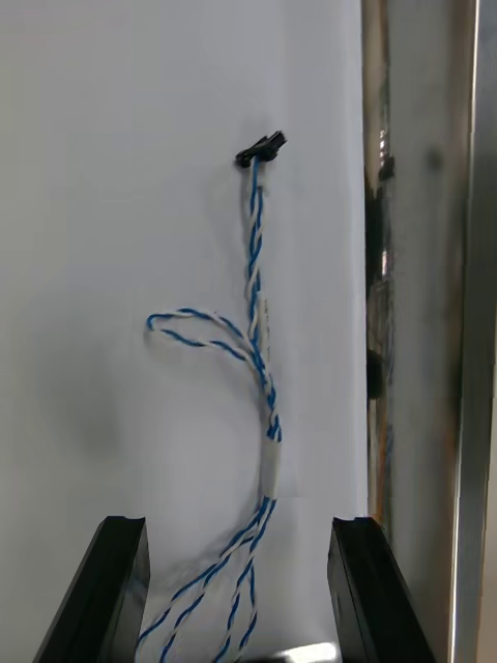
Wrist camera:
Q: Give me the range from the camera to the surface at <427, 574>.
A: 12.7 centimetres.
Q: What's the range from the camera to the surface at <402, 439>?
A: 12.9 centimetres.
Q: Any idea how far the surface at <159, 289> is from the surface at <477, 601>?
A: 13.2 centimetres.
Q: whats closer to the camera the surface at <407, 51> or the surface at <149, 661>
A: The surface at <407, 51>.
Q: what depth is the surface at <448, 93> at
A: 9.7 centimetres.
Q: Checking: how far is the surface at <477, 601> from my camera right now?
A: 12.1 centimetres.
